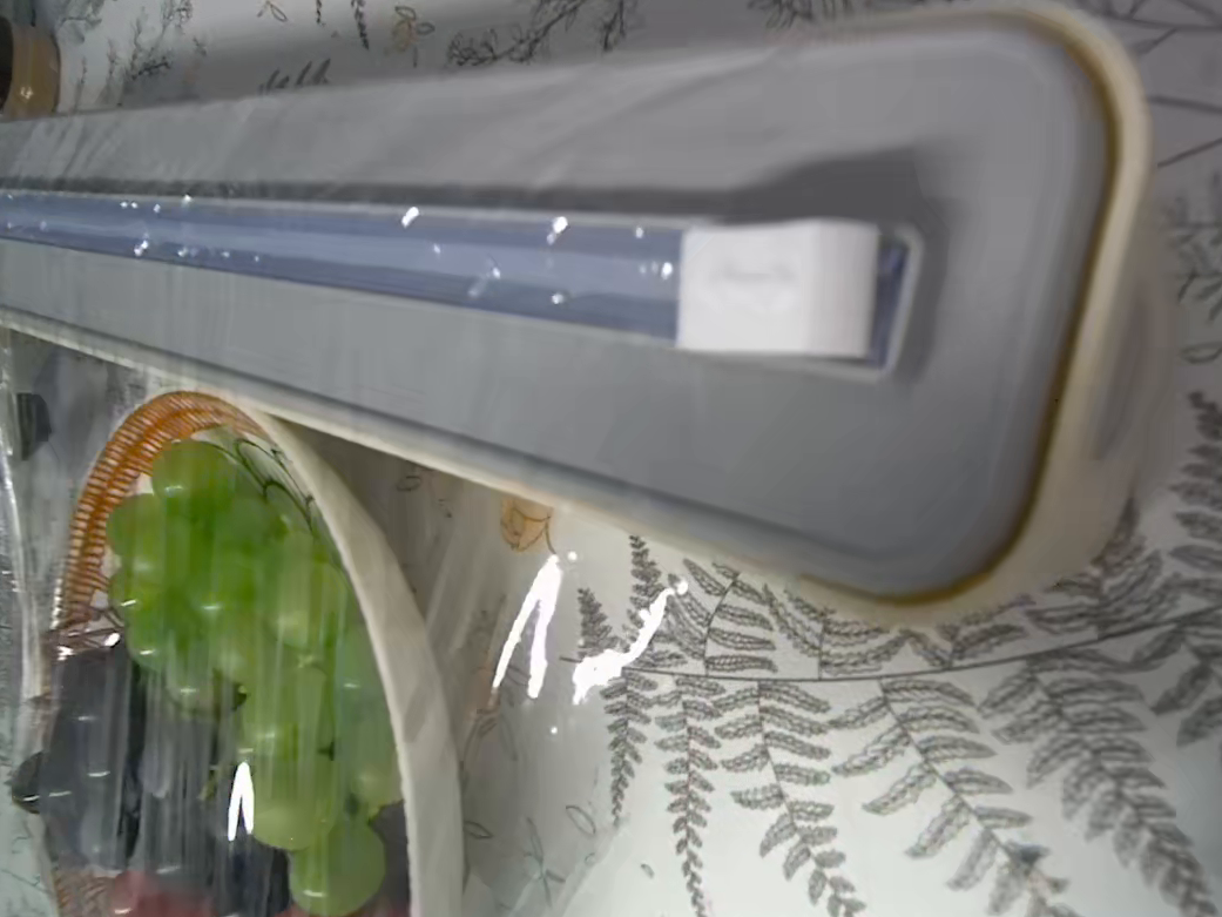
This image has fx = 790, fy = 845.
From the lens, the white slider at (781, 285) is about 8 cm away.
